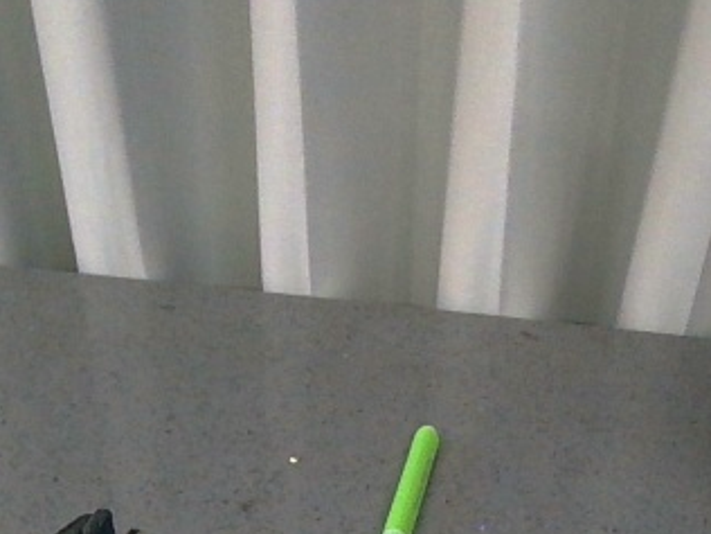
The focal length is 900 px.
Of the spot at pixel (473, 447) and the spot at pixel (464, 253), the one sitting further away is the spot at pixel (464, 253).
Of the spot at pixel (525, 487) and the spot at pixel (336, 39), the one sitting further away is the spot at pixel (336, 39).
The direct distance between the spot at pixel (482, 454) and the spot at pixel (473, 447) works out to 0.9 cm.
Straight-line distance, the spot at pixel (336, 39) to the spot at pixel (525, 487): 32.8 cm.
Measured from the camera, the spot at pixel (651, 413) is 59.3 cm away.
